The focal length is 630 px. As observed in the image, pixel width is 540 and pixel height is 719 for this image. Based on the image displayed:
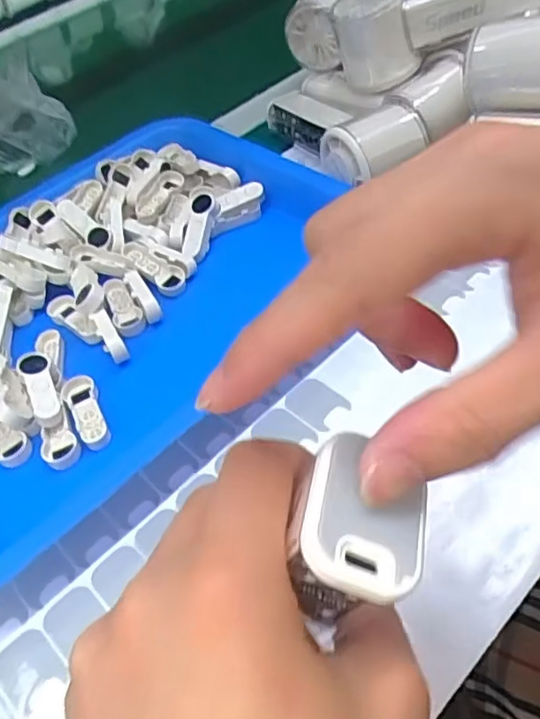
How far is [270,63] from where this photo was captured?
2.784 feet

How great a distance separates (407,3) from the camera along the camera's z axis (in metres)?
0.437

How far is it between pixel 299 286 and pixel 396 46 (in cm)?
39.5

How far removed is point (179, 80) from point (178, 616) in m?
0.933

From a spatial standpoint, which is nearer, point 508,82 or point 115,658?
point 115,658

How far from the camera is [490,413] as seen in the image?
13.6cm

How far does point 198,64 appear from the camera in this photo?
2.941 feet

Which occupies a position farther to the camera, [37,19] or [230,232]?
[37,19]

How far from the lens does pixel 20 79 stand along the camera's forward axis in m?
0.578

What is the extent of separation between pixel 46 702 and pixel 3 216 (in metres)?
0.328

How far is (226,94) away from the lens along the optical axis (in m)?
0.939

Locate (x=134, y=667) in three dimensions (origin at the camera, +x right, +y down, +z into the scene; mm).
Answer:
(-29, 66, 136)

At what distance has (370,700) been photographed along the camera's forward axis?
0.470ft

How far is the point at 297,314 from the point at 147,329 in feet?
0.896

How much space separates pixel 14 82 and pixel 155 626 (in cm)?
57.4

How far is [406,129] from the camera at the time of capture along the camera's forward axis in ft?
1.389

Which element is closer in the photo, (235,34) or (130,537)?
(130,537)

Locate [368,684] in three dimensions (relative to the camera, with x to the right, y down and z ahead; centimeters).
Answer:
(2.3, 7.6, 14.7)

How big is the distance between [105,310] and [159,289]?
3.8cm

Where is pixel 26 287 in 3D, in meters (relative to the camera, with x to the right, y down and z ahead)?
(-0.158, -0.047, 0.410)

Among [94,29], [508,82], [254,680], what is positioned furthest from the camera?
[94,29]

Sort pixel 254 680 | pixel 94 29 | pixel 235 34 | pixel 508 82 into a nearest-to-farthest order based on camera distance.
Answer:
pixel 254 680
pixel 508 82
pixel 235 34
pixel 94 29

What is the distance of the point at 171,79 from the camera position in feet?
3.070
